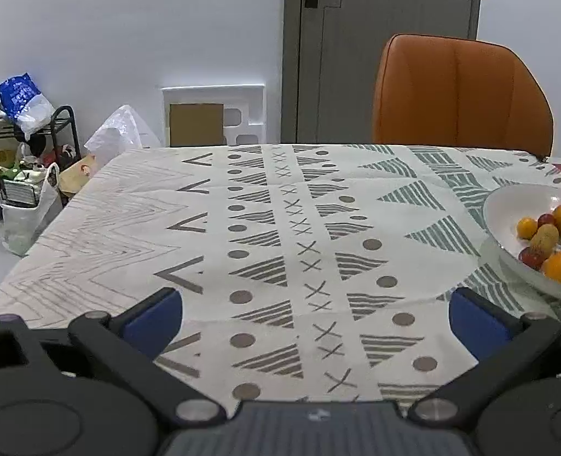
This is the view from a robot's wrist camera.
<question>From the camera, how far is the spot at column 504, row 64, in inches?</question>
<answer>about 31.3in</answer>
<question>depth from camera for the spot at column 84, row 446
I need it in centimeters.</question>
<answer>about 5.1cm</answer>
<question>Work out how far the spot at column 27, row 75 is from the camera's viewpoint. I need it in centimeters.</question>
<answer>about 156.7cm</answer>
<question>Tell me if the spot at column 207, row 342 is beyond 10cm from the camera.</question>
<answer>yes</answer>
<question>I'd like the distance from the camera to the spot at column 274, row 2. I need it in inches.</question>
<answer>about 58.9in</answer>
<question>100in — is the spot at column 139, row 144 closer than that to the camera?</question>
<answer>yes</answer>
